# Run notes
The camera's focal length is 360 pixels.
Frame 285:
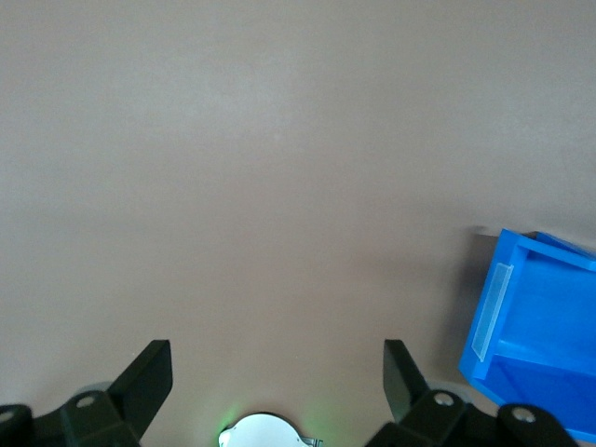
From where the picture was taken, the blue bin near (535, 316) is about 58.0cm away.
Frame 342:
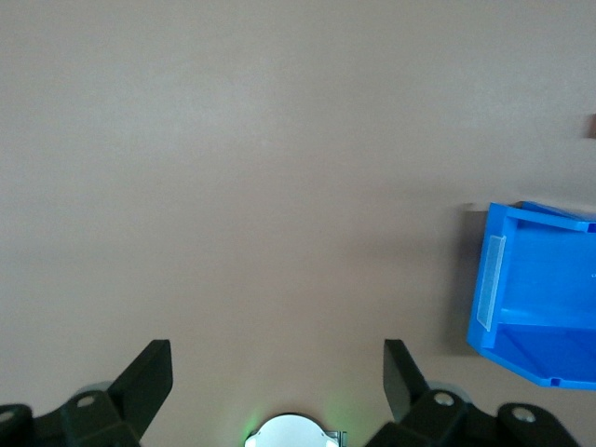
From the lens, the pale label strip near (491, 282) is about 55.8cm away.
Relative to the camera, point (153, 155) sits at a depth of 60.9cm.
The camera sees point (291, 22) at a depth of 55.0cm.
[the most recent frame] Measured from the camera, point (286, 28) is 55.2cm away.
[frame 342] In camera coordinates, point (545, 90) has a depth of 54.6cm.
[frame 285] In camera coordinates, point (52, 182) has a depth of 65.3cm.
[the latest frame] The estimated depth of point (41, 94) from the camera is 59.9cm.
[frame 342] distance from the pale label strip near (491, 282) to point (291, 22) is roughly 50.6cm
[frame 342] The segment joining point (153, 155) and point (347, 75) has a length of 34.7cm.
